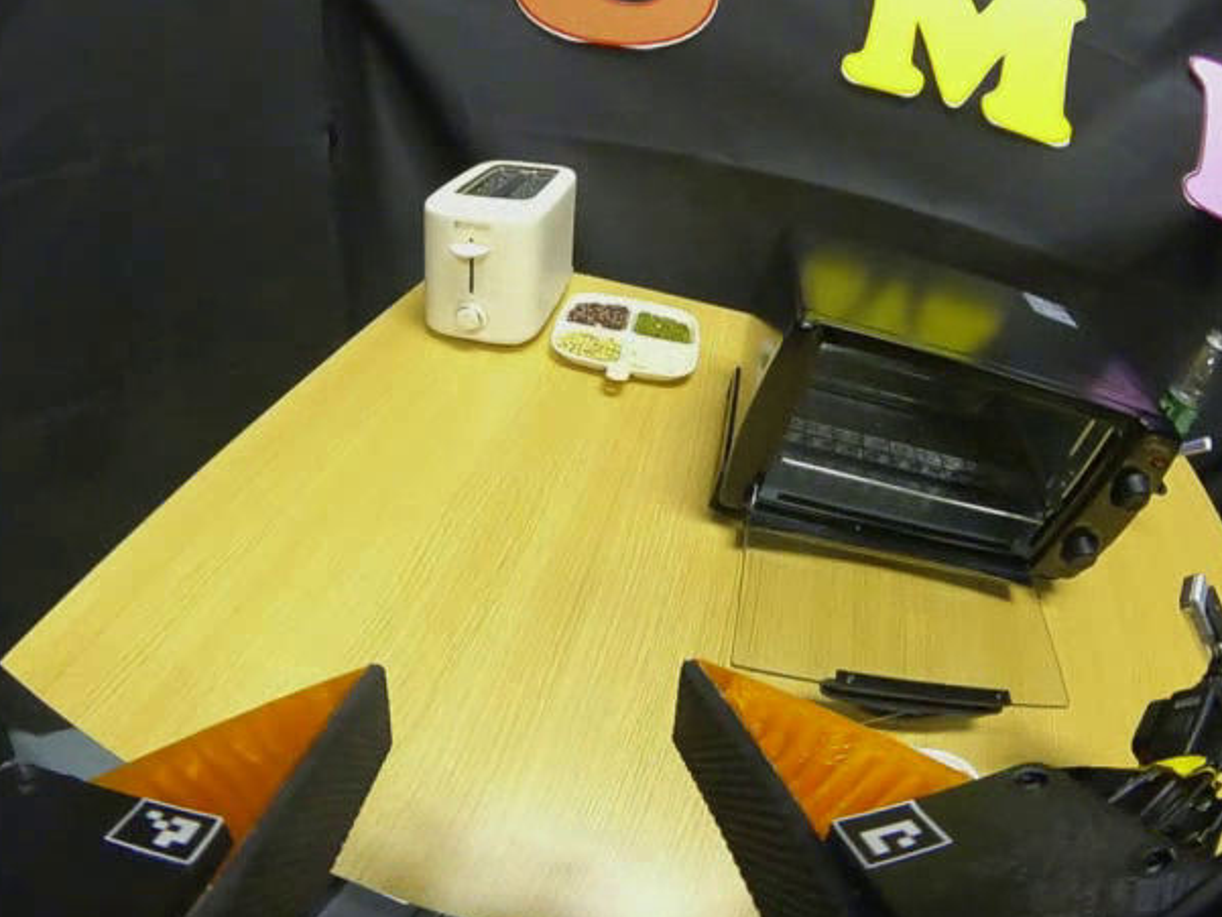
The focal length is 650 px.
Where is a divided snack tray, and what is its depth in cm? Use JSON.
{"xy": [629, 338], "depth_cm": 63.5}
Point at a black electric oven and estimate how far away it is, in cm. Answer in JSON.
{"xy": [922, 442], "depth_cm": 46.3}
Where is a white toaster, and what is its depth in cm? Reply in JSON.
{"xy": [499, 249], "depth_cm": 55.0}
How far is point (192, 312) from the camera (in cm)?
71.3
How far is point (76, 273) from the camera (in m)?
0.559
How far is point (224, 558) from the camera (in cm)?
37.4
